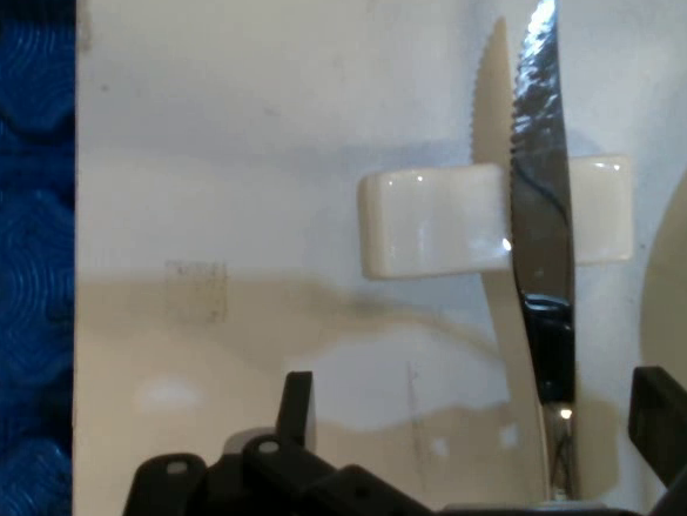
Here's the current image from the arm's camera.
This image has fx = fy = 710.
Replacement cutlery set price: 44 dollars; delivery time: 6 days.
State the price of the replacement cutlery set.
44 dollars
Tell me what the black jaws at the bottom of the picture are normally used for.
They are used for gripping and picking things up.
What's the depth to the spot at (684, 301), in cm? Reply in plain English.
Its depth is about 22.5 centimeters.
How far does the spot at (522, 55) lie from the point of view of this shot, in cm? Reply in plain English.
I'd say 21.7 centimeters.
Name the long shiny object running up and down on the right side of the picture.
It is a table knife with a serrated edge.
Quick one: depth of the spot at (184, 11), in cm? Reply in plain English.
Roughly 21.9 centimeters from the viewpoint.
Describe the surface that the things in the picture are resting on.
A smooth white surface
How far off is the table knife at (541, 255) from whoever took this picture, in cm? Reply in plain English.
Maybe 20.7 centimeters.
